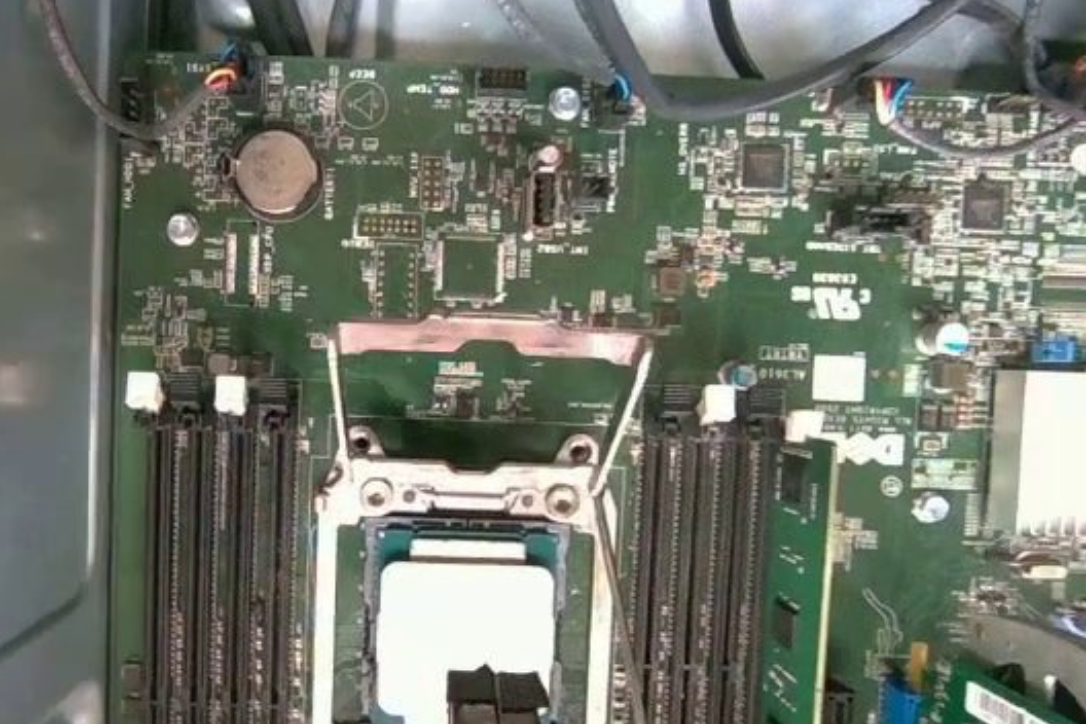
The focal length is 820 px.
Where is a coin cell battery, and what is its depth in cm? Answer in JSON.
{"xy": [280, 171], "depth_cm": 20.0}
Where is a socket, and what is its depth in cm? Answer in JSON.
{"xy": [344, 616], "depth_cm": 21.0}
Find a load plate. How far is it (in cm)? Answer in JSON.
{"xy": [490, 336], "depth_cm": 20.4}
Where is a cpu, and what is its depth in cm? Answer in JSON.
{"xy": [461, 620], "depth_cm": 20.3}
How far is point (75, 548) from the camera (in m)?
0.194
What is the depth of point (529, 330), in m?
0.204
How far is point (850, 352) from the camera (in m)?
0.211
